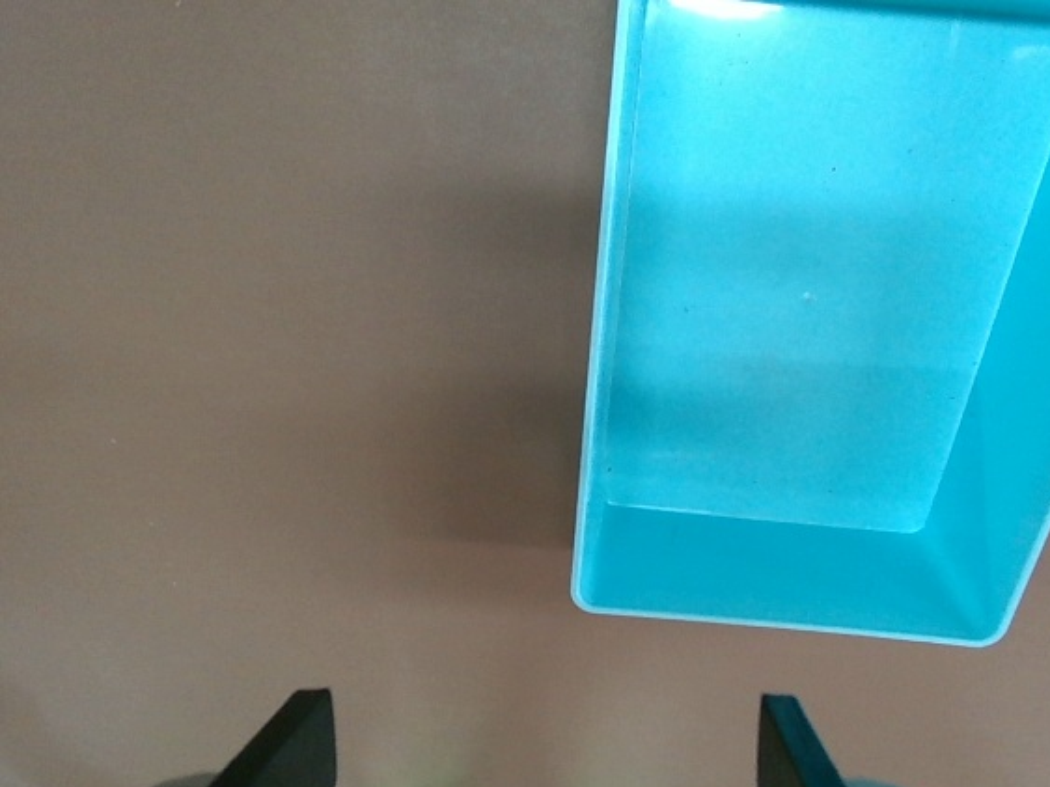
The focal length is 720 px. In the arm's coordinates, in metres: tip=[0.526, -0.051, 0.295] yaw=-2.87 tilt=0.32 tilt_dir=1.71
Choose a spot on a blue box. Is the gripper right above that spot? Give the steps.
Blue box: pixel (892, 219)
Spot straight below the gripper: (589, 409)
Gap right in the picture ≈ 0.163 m
Gap up in the picture ≈ 0.072 m
Picture right, in the arm's axes = (cos(yaw), sin(yaw)) = (cos(-2.87), sin(-2.87)) = (-0.963, -0.268)
Picture up, in the arm's axes = (-sin(yaw), cos(yaw)) = (0.268, -0.963)
Move = gap right * picture right + gap up * picture up = 0.163 * (-0.963, -0.268) + 0.072 * (0.268, -0.963) = (-0.138, -0.113) m
Goal = tip + move = (0.526, -0.051) + (-0.138, -0.113) = (0.388, -0.164) m
Length of the move = sqrt((-0.138)^2 + (-0.113)^2) = 0.178 m
Lined up (within 0.02 m)? 0.178 >= 0.02, so no
